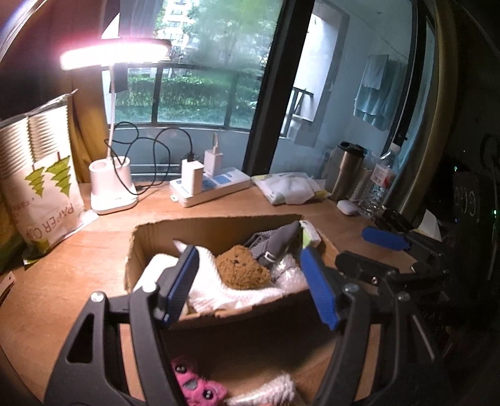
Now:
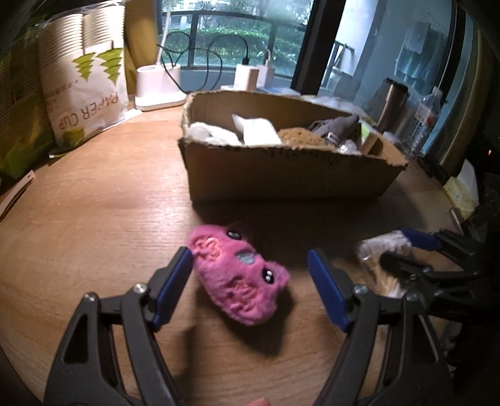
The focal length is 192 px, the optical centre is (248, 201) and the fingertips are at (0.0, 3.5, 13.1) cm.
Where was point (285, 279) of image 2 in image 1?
[222, 394]
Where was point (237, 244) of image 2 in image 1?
[183, 377]
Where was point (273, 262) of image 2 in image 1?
[213, 381]
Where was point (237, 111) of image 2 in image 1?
[178, 237]
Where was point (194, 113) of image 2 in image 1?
[138, 245]
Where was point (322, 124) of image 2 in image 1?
[261, 237]
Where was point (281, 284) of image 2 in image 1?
[219, 397]
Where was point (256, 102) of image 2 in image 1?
[195, 227]
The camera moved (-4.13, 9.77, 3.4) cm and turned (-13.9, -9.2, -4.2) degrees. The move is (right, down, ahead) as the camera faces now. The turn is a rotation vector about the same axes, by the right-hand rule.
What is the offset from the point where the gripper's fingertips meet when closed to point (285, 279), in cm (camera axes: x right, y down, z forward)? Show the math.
In image 1: (222, 394)
Lens distortion: too large to triangulate
Estimated depth ≈ 12.4 cm
Right of the camera ≈ 2.6 cm
Down from the camera ≈ 5.5 cm
From the fingertips = (right, down, depth) - fingertips = (2.6, 5.5, 12.4) - (0.0, 3.5, 13.1) = (2.6, 2.0, -0.7) cm
If I closed now, would that point be between the fingertips? maybe
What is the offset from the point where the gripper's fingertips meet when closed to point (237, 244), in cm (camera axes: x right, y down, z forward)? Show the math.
In image 1: (183, 377)
Lens distortion: too large to triangulate
Estimated depth ≈ 12.2 cm
Right of the camera = (x - centre x) · depth / focal length = (237 - 248) · 12.2 / 192 = -0.7 cm
Down from the camera = (y - centre y) · depth / focal length = (244 - 201) · 12.2 / 192 = 2.7 cm
From the fingertips = (right, down, depth) - fingertips = (-0.7, 2.7, 12.2) - (0.0, 3.5, 13.1) = (-0.7, -0.8, -0.9) cm
If I closed now, would that point be between the fingertips? yes
